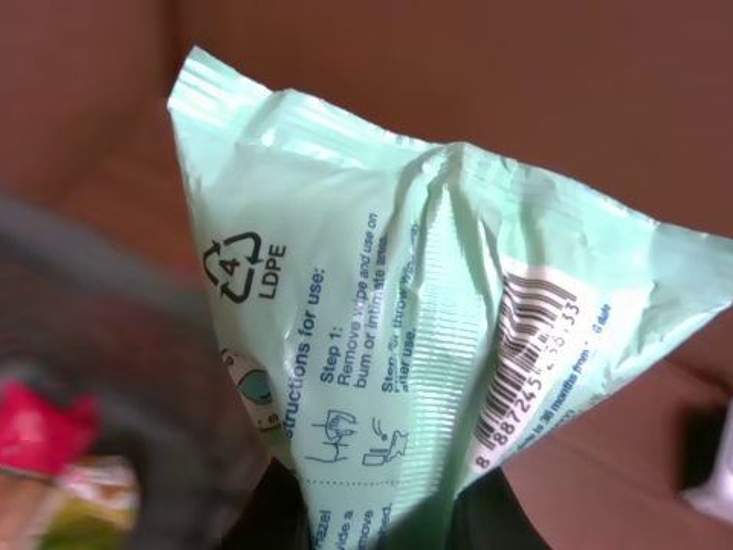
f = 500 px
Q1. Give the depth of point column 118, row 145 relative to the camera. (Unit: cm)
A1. 58.4

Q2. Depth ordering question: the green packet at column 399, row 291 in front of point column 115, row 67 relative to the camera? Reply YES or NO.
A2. YES

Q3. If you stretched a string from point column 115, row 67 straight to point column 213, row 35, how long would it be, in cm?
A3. 11.5

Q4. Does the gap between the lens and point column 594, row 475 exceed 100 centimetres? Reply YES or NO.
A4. NO

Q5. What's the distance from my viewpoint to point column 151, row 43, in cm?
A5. 59.2

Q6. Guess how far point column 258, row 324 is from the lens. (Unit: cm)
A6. 6.8

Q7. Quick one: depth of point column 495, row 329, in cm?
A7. 7.2

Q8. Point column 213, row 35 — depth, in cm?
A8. 57.3

